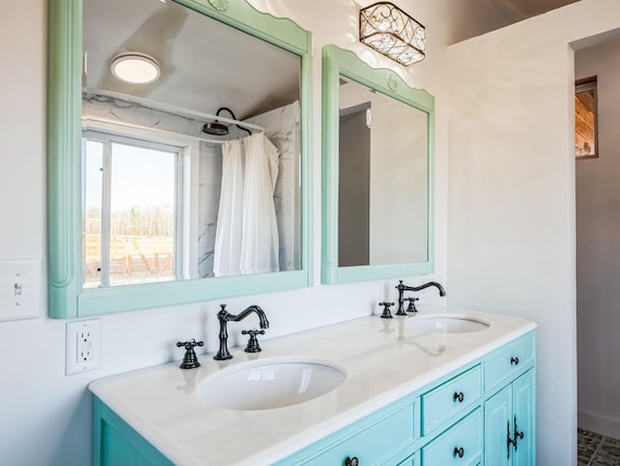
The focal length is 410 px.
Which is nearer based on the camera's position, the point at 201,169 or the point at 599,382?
the point at 201,169

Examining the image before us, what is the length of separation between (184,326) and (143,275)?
19cm

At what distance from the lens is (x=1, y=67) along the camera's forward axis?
0.88 m

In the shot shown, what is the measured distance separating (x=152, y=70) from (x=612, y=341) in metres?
2.89

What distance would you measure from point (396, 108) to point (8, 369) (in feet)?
5.68

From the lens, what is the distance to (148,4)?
111 cm

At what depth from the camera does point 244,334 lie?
127 cm

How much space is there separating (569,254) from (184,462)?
1.82m

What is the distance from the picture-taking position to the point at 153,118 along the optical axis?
1147 mm

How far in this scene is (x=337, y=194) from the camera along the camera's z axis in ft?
5.24

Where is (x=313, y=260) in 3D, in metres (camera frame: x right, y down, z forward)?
(0.01, 0.10, 1.54)

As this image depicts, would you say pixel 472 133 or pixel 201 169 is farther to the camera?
pixel 472 133

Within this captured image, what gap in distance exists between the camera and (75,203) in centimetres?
96

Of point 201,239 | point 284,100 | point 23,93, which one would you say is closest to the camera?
point 23,93

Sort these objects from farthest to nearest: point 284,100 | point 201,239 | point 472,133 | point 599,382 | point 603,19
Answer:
point 599,382, point 472,133, point 603,19, point 284,100, point 201,239

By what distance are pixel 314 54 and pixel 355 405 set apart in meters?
1.26

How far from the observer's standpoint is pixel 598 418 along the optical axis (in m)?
2.59

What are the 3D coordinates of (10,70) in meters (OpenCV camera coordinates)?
(-0.65, -0.35, 0.90)

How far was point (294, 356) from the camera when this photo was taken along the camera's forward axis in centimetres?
123

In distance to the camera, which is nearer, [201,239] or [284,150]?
[201,239]

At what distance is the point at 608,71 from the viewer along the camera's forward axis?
8.25ft

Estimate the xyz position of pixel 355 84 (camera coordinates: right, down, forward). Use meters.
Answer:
(0.19, -0.62, 1.71)

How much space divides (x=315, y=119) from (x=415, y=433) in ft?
3.62
